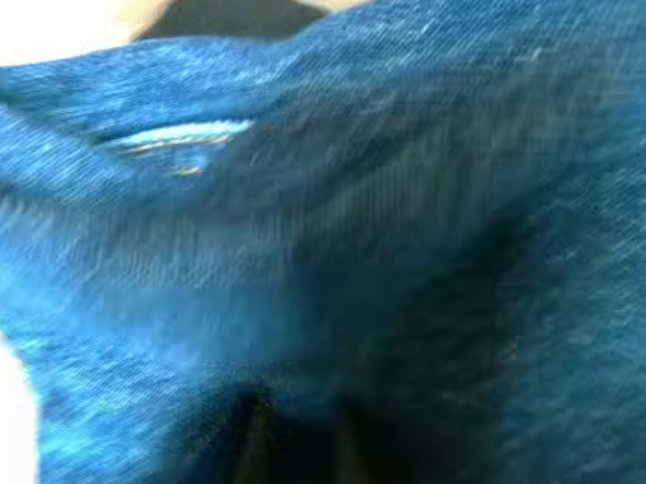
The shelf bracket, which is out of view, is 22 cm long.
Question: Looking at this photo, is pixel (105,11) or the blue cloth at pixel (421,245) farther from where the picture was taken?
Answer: Pixel (105,11).

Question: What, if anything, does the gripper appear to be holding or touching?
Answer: The dark, blurry shapes at the bottom edge, which may be the gripper's fingers, seem to be up against the denim, but it's not clear whether they are gripping it.

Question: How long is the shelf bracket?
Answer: The shelf bracket is 22 cm long.

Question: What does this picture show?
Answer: It is a blurry close-up of blue denim fabric with a bit of pale stitching, filling most of the view, with bright areas at the left edge and a dark shape at the top.

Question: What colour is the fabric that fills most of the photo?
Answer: The fabric is blue.

